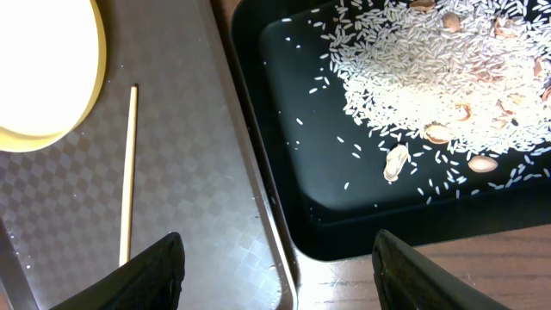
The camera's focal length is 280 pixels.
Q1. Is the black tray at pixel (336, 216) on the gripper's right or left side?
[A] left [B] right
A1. [B] right

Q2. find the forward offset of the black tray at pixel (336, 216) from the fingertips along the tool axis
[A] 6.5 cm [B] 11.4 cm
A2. [B] 11.4 cm

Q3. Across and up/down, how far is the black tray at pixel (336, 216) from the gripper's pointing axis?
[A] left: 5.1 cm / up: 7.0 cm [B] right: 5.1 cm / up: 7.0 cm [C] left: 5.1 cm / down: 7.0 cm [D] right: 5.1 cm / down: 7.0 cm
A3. [D] right: 5.1 cm / down: 7.0 cm

